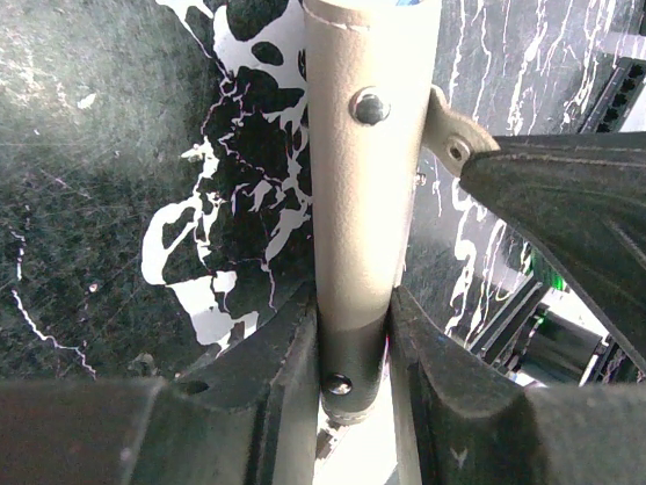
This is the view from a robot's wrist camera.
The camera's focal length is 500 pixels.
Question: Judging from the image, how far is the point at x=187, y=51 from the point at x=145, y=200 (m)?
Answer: 0.032 m

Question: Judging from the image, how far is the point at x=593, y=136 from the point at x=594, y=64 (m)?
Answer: 0.245 m

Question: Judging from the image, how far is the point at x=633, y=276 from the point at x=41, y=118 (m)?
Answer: 0.137 m

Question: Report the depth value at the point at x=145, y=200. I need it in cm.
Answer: 11.0 cm

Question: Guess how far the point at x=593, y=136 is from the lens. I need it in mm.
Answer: 117 mm

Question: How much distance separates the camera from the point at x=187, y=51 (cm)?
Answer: 10.3 cm

